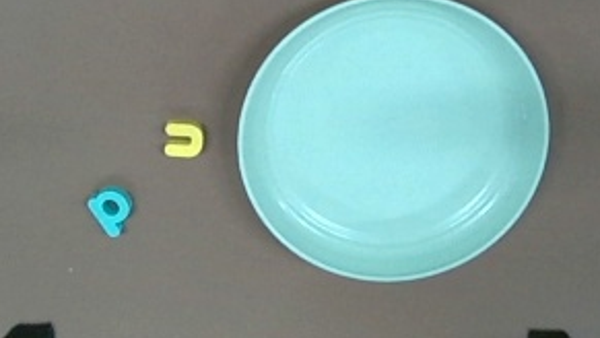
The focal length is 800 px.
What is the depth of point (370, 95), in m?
0.519
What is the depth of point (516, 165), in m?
0.526
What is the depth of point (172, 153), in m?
0.518
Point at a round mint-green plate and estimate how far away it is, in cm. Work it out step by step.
Location: (394, 120)
Opposite edges: (240, 136), (549, 136)
Apparent span = 549 - 240 = 309 px
Physical span: about 19.7 cm
Depth = focal length * physical span / apparent span = 800 * 19.7 / 309 = 51.0 cm
